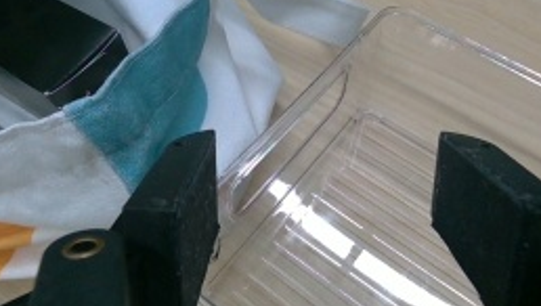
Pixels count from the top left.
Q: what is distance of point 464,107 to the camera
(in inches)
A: 10.9 in
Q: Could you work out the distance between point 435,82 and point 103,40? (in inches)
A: 7.8 in
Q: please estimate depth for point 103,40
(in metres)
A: 0.224 m
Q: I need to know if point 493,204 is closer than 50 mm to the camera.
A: No
